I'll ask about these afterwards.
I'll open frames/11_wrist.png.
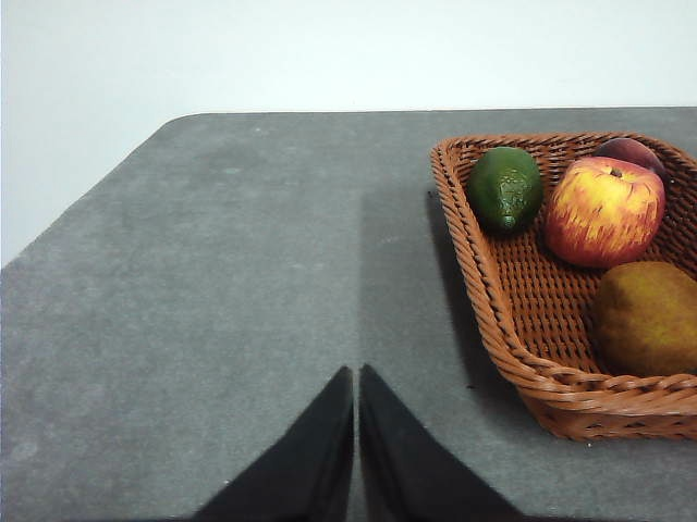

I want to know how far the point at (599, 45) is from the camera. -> 66.1 centimetres
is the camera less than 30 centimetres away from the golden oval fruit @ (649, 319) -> yes
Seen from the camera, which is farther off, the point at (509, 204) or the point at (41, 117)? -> the point at (41, 117)
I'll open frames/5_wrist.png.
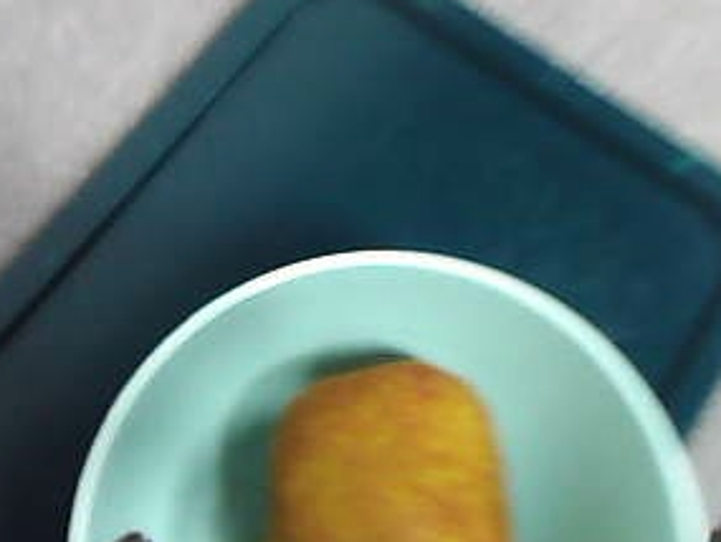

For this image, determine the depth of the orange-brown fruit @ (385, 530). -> 23.1 centimetres
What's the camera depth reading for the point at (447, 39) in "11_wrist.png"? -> 65.2 centimetres
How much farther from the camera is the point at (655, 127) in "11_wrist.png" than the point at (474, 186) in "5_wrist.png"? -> 30.7 centimetres
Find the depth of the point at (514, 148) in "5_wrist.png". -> 32.0 centimetres
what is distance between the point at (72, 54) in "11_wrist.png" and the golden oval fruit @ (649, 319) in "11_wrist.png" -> 72.3 centimetres
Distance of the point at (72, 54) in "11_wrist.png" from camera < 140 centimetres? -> yes
